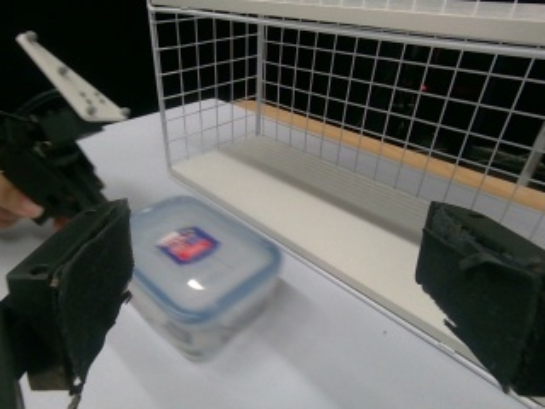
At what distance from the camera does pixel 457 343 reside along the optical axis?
9.91 inches

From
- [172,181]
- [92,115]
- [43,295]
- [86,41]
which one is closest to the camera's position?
[43,295]

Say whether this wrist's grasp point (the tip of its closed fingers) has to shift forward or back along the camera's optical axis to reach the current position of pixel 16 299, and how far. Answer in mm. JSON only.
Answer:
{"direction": "back", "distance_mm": 54}

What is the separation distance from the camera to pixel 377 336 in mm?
267

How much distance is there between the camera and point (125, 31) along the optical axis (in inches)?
30.64

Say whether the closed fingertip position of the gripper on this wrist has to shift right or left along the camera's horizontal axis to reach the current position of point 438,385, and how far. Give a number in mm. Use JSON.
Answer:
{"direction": "right", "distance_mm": 104}

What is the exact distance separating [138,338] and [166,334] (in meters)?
0.021

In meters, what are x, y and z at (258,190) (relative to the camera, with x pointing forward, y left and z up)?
(0.404, 0.017, 0.016)

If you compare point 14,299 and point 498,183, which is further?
point 498,183

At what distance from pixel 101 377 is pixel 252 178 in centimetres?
26.0

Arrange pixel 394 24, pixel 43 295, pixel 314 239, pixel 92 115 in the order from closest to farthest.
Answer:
pixel 43 295
pixel 394 24
pixel 92 115
pixel 314 239

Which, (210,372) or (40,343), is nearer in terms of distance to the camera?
(40,343)

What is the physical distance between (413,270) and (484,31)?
0.182m

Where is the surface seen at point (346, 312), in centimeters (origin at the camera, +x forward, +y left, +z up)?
(28.3, -5.5, -8.1)

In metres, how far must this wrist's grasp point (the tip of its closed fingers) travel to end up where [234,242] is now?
0.158

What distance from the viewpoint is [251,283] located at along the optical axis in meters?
0.237

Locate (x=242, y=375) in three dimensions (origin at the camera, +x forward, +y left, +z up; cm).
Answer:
(23.4, 1.9, -10.9)

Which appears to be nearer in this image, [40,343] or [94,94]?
[40,343]

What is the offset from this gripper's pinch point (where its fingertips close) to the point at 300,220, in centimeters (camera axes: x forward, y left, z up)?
(24.7, -2.8, -0.9)

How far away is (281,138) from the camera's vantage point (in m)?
0.542

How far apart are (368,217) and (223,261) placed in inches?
6.88

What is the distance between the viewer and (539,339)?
0.067 m

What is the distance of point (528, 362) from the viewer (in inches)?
2.70

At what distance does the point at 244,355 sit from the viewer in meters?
0.246

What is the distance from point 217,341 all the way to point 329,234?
0.143m

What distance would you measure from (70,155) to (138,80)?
24.57 inches

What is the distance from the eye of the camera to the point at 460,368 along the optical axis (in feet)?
0.820
